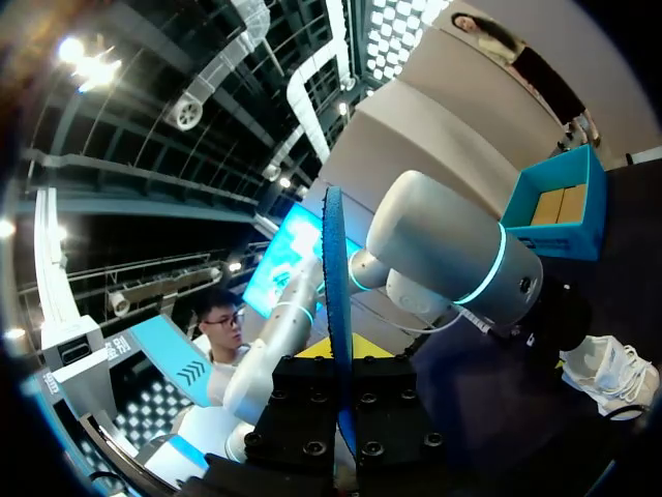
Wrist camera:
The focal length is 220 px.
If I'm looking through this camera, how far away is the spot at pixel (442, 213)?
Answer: Its depth is about 0.16 m.
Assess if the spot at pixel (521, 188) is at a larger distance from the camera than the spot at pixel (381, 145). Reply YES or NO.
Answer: NO.
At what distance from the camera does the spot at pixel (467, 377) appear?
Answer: Its depth is about 0.51 m.
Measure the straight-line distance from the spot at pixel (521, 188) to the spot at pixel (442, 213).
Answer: The distance is about 0.75 m.
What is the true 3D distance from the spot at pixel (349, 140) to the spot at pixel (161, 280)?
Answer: Looks like 7.81 m.
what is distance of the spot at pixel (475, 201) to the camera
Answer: 1.51 m or so.
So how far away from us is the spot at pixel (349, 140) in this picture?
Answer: Roughly 1.63 m.
